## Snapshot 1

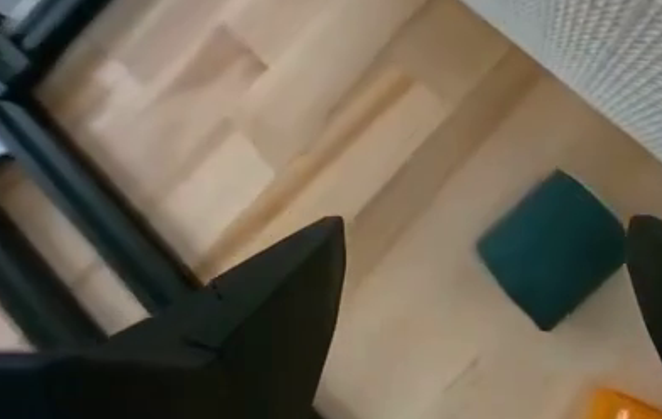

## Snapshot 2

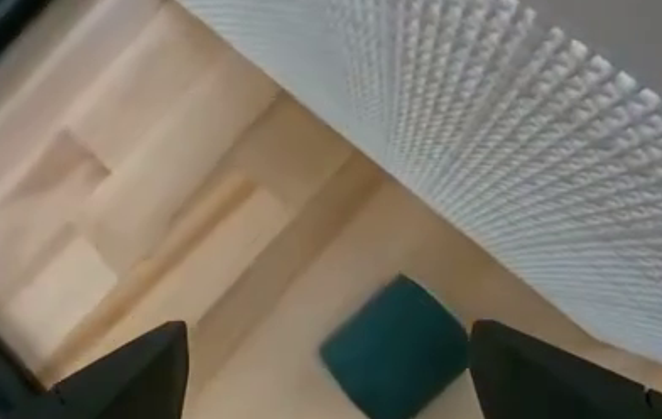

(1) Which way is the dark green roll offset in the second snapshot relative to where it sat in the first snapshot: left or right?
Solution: Left
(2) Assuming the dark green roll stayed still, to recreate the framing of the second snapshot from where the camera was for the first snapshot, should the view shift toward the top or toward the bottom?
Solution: Toward the top
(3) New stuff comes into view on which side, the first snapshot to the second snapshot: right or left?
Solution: Right
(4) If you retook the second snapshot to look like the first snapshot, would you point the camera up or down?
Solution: Down
